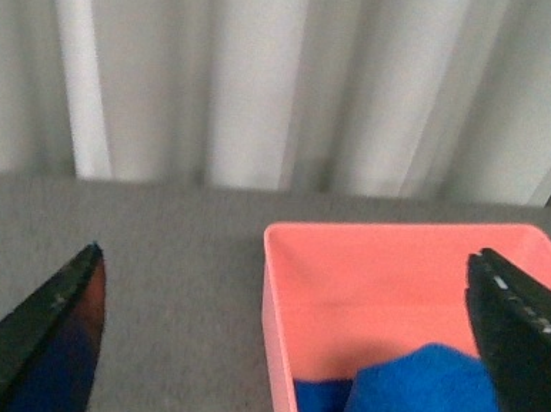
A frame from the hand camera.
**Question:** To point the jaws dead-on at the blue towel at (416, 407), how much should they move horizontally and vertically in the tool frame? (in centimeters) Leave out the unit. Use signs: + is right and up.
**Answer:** 11, -27

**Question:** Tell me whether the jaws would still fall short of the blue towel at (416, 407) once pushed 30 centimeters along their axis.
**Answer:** no

